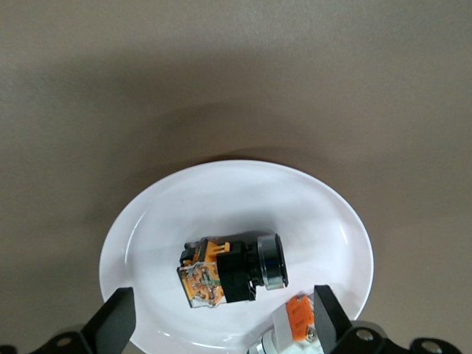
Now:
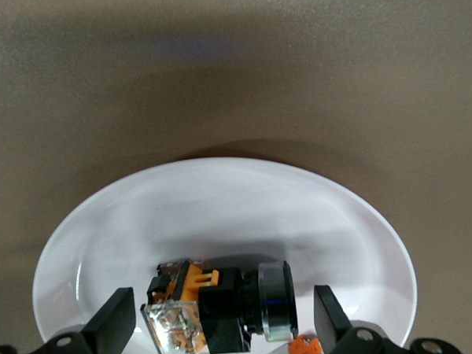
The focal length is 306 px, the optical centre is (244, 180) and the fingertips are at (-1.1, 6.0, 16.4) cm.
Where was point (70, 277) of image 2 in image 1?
[122, 256]
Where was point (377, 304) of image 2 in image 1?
[346, 262]
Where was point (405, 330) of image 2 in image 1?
[368, 281]
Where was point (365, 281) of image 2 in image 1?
[335, 244]
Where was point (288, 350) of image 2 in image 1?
[285, 308]
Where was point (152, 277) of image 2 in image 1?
[182, 250]
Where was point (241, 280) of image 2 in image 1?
[246, 249]
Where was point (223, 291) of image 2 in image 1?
[233, 254]
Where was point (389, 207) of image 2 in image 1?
[348, 189]
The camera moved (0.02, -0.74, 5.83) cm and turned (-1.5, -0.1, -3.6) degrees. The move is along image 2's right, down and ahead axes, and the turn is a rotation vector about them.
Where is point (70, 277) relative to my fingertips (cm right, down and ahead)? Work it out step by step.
In image 1: (122, 256)
Lens distortion: small
Without the rotation = (122, 256) rotated by (1.5, 0.1, 3.6) degrees = (119, 240)
Shift in x = 119 - 70 = 49 px
Pixels from centre = 119 - 244 = -125 px
Depth = (focal length · move right - pixels from centre · move ahead) / shift = (306 · 0.02 - (-125) · 5.83) / 49 = (6.12 - (-728.75)) / 49 = 734.87 / 49 = 15.0 cm
Right of the camera = (x - centre x) · depth / focal length = (70 - 244) · 15.0 / 306 = -8.5 cm
Down from the camera = (y - centre y) · depth / focal length = (277 - 180) · 15.0 / 306 = 4.8 cm
Offset = (right, down, depth) - fingertips = (-8.5, 4.8, 15.0) - (-1.1, 6.0, 16.4) = (-7.4, -1.2, -1.4) cm
Between the fingers? no
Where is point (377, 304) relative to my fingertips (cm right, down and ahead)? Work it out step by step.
In image 1: (346, 262)
Lens distortion: small
Without the rotation = (346, 262) rotated by (1.5, 0.1, 3.6) degrees = (341, 260)
Shift in y = 260 - 304 = -44 px
Pixels from centre = 260 - 180 = 80 px
Depth = (focal length · move down - pixels from centre · move ahead) / shift = (306 · (-0.74) - 80 · 5.83) / (-44) = (-226.44 - 466.4) / (-44) = -692.84 / (-44) = 15.7 cm
Right of the camera = (x - centre x) · depth / focal length = (377 - 244) · 15.7 / 306 = 6.8 cm
Down from the camera = (y - centre y) · depth / focal length = (304 - 180) · 15.7 / 306 = 6.4 cm
Offset = (right, down, depth) - fingertips = (6.8, 6.4, 15.7) - (-1.1, 6.0, 16.4) = (7.9, 0.4, -0.7) cm
Between the fingers? no
